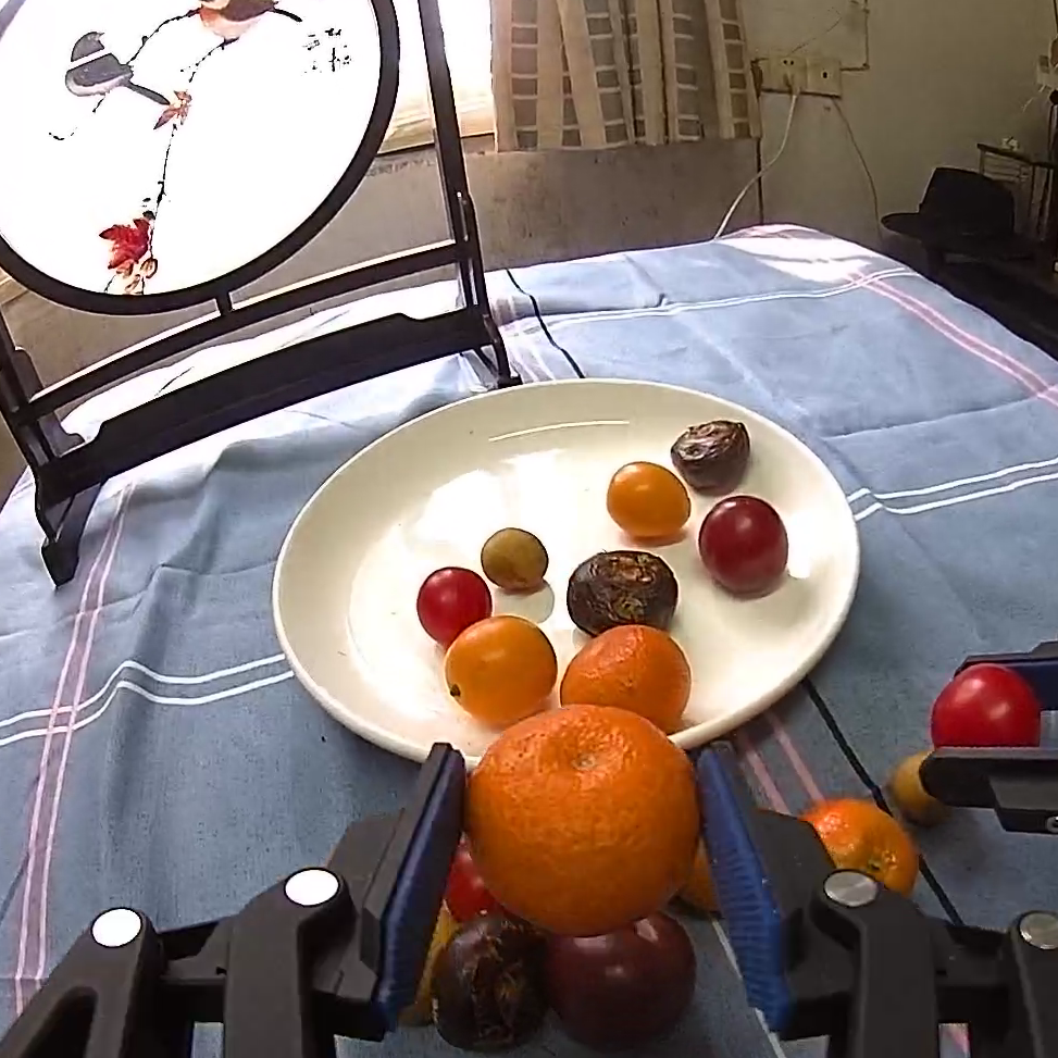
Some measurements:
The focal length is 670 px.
Q1. Would a coin placed midway between the red tomato near (990, 704) and the large orange mandarin near (579, 801) be on the left of the large orange mandarin near (579, 801) in the photo?
A1. no

Q2. If the wrist turned the camera away from the red tomato near (990, 704), would it be turning right or left?
A2. left

